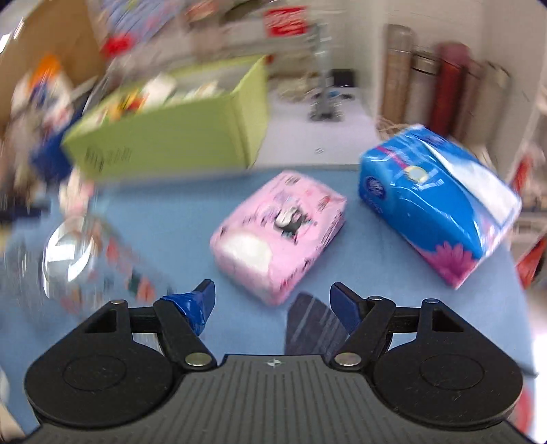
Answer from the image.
Question: From this vantage point, how far off is the spot at (306, 182)? Use centimetres.
Answer: 22.0

Question: Estimate how far the spot at (96, 255) lies from the spot at (354, 95) in the physical scene. Use centimetres.
Answer: 42.2

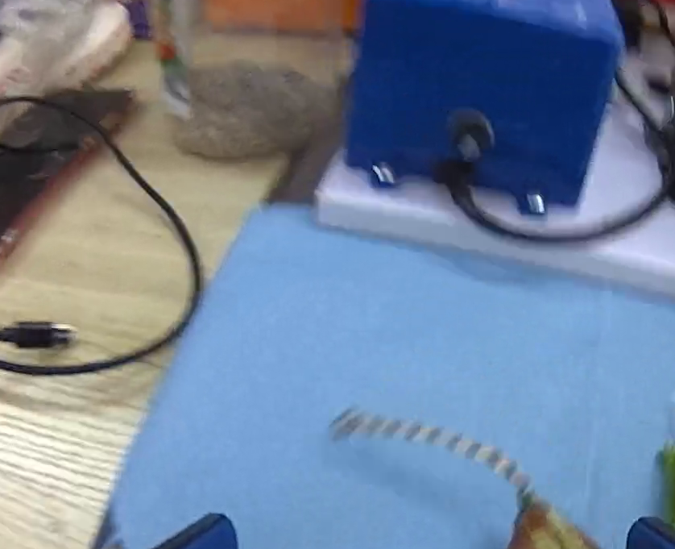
Question: From this vantage point, how far off is the spot at (627, 385)? Use centimetres.
Answer: 19.1

Question: Estimate how far the spot at (627, 385) lies from the spot at (432, 398) in the physical scene. Use centimetres.
Answer: 7.1

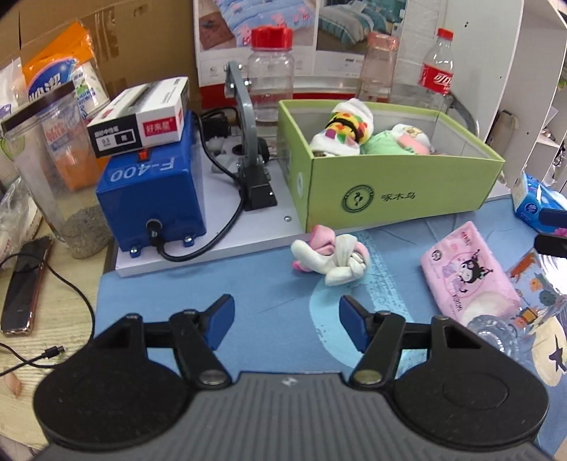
Question: From this vantage point, how far off is the spot at (117, 300)? Use centimetres.
Answer: 22.0

Question: Estimate how far the spot at (398, 76) lies from the spot at (141, 101) in the physical scene. Use centimetres.
Answer: 53.6

